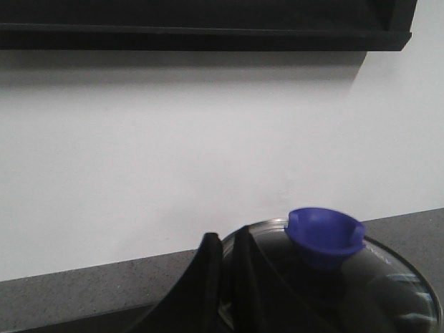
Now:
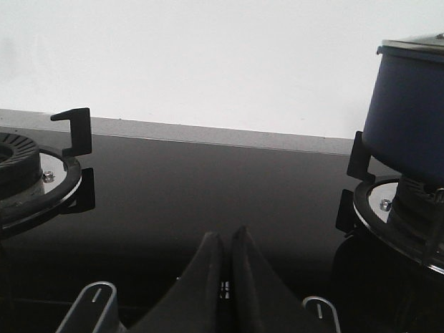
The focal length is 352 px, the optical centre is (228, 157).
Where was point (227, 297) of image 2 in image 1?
on the gripper
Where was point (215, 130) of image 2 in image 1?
[68, 278]
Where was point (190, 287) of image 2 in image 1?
on the gripper
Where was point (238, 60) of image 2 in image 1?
[80, 201]
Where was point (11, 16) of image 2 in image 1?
out of view
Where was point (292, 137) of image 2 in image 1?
[159, 264]
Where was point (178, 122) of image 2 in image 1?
[20, 277]
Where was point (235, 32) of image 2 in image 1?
[70, 174]
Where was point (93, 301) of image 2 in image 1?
out of view
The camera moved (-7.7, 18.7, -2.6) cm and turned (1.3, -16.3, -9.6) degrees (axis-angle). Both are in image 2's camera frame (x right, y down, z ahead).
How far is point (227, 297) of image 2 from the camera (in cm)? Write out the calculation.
Match in image 1: it moves with the camera, so can't triangulate
Estimated depth ≈ 10.3 cm
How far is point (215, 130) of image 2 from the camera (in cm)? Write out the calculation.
Match in image 1: (68, 278)
Lens distortion: small
Without the rotation = (68, 278) rotated by (-1.3, 16.3, 9.6) degrees = (160, 258)
Parallax in y = 258 - 130 = 128 px
Pixels from centre = 258 - 157 = 101 px
Depth = (focal length × move down - pixels from centre × move ahead) / parallax = (352 × 18.7 - 101 × (-2.6)) / 128 = (6582.4 - (-262.6)) / 128 = 6845 / 128 = 53.5 cm
